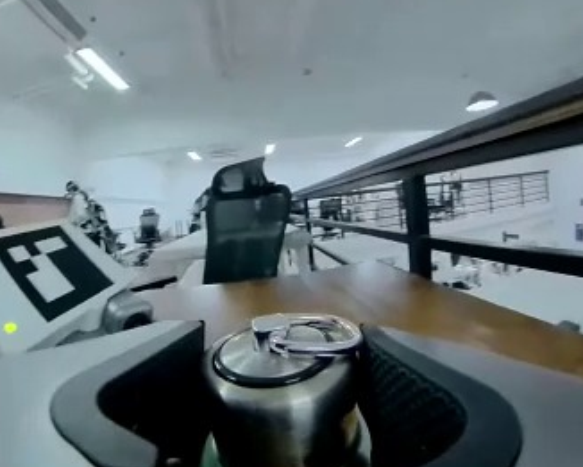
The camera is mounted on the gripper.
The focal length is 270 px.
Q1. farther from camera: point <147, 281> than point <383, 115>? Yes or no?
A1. no

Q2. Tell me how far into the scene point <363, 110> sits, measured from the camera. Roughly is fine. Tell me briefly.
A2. About 4.4m from the camera.

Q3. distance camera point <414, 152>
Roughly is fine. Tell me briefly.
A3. Somewhere near 0.6m.

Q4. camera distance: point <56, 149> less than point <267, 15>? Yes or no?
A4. no

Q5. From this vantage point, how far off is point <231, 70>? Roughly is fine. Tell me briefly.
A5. Looks like 3.9m.

